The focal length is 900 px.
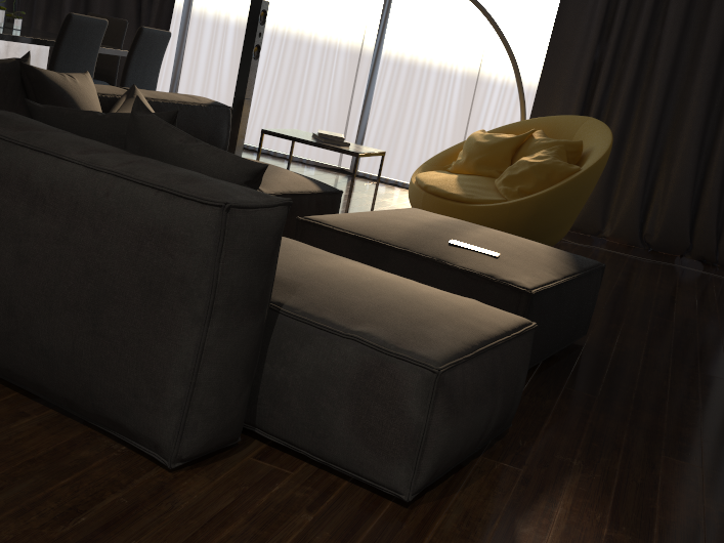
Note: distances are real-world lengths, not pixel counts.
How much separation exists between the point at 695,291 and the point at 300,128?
392cm

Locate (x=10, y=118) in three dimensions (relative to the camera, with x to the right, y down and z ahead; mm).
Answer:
(-970, -426, 2540)

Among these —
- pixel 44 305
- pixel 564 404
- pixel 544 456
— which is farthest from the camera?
pixel 564 404

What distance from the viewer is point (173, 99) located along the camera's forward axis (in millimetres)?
4611

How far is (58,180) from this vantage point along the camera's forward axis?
2318 mm

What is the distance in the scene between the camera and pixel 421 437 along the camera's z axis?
87.7 inches

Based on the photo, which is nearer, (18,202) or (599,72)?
(18,202)

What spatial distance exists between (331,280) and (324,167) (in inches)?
232

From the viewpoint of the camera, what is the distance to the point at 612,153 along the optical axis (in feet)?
24.1

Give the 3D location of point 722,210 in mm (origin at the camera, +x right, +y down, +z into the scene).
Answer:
(2998, -504, 7315)

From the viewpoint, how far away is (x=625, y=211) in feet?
24.4

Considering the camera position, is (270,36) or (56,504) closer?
(56,504)

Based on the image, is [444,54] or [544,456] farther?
[444,54]

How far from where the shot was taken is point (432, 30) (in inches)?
312

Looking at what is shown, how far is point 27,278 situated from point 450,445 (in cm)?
115

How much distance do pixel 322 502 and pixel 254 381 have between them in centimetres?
38

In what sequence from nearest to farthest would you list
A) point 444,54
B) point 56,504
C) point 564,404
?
point 56,504, point 564,404, point 444,54

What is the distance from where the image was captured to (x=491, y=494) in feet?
8.05

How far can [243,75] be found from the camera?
5273 mm

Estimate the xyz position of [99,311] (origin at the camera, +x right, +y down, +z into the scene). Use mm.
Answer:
(-634, 96, 2236)

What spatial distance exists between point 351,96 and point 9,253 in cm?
607

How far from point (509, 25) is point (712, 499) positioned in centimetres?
571

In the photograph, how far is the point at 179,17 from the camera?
845cm
